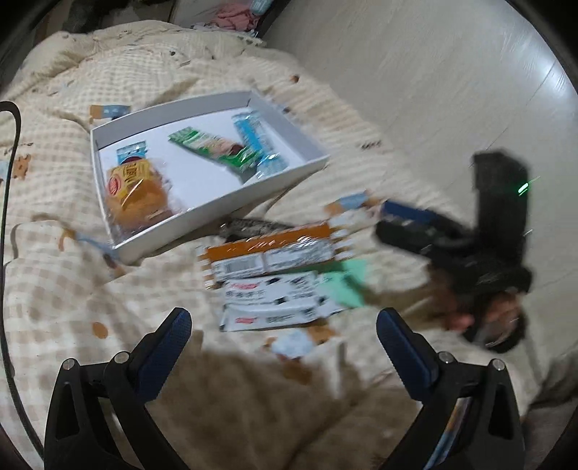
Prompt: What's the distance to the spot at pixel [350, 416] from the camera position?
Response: 118 mm

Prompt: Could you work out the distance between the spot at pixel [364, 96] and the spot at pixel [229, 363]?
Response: 910 mm

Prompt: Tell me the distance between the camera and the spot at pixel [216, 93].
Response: 290 mm

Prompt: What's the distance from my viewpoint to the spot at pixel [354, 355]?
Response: 168 mm

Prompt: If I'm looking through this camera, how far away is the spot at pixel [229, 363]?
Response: 123 mm

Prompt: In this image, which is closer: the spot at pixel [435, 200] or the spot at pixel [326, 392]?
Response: the spot at pixel [326, 392]

